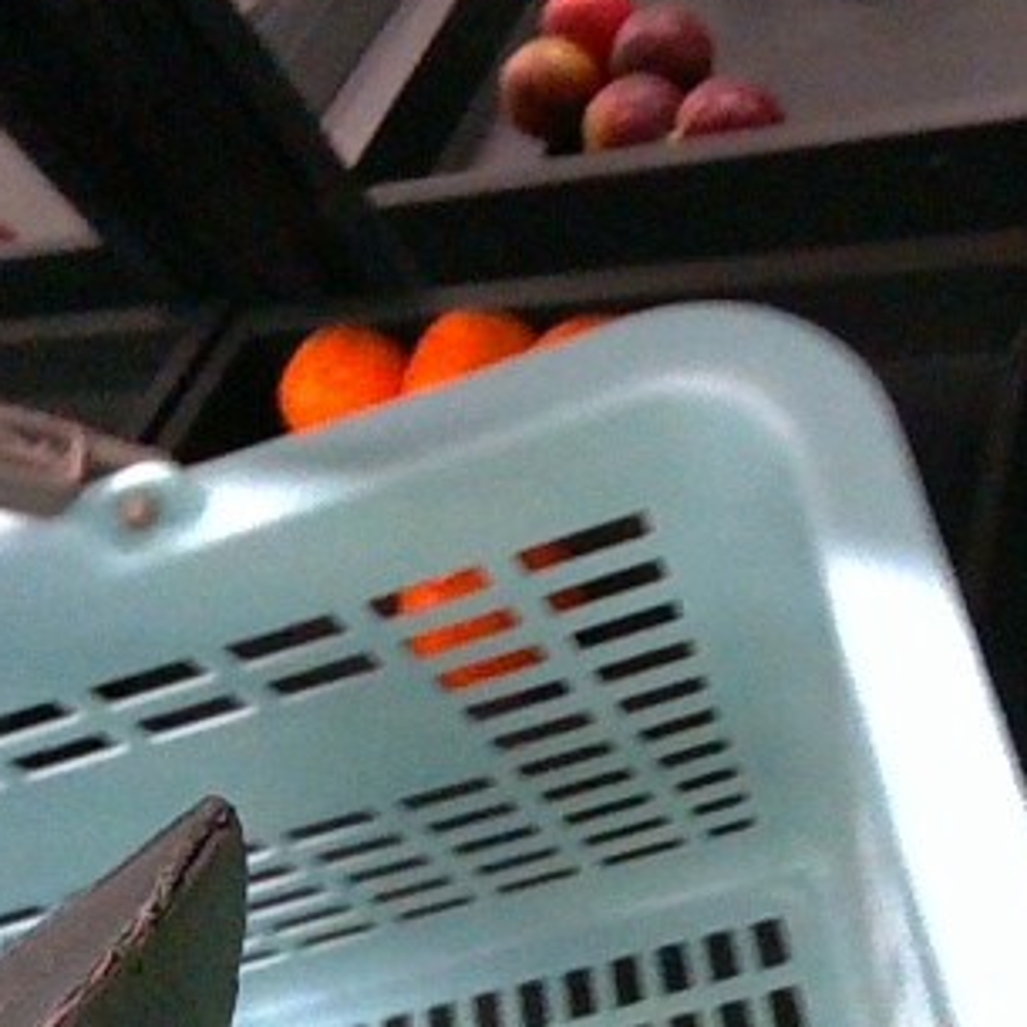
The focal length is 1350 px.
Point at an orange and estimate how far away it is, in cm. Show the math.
Location: (341, 372)
Edge pixels: (276, 393), (399, 347)
Size in pixels = √((399 − 276)² + (393 − 347)²) = 131 px
Physical size ≈ 8.4 cm
Distance from the camera = focal length × physical size ÷ size in pixels = 1350 × 8.4 ÷ 131 = 86.6 cm
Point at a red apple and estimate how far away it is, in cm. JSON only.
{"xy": [590, 5], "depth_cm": 103.3}
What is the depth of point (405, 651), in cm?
26.9
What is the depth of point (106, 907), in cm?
8.4
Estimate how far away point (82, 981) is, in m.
0.077
